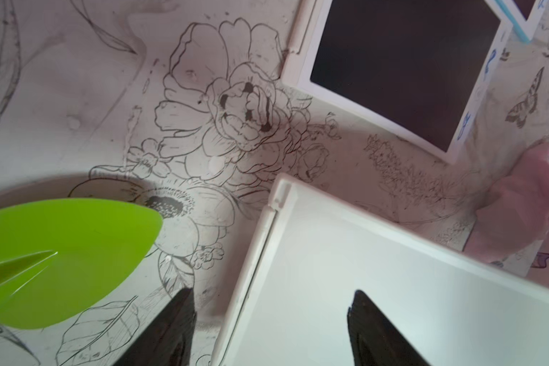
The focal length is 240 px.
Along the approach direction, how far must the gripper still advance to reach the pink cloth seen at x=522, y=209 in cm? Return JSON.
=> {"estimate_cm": 19.6}
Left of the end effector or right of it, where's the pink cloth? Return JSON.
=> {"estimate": "right"}
